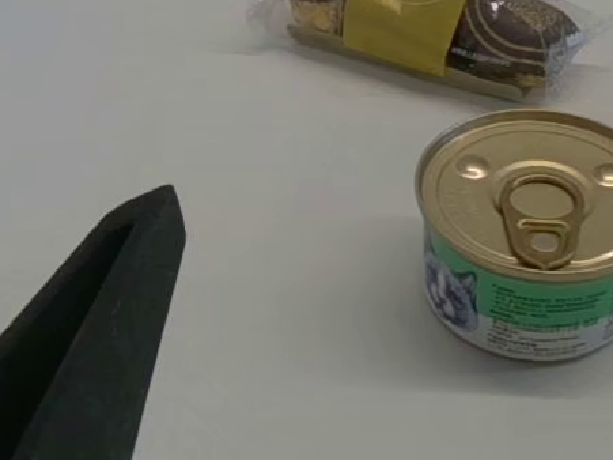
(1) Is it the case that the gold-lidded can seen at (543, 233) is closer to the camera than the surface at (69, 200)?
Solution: yep
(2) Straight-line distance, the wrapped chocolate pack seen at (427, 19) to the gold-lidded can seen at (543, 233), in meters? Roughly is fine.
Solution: They're about 0.15 m apart.
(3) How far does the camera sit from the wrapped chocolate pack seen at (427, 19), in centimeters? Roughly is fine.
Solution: Approximately 36 cm.
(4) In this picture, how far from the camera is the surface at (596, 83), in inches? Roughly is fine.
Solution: It's about 14 in away.
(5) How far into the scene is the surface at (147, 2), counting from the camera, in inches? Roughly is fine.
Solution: It's 17 in away.
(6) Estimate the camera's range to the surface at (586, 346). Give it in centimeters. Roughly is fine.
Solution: Close to 25 cm.
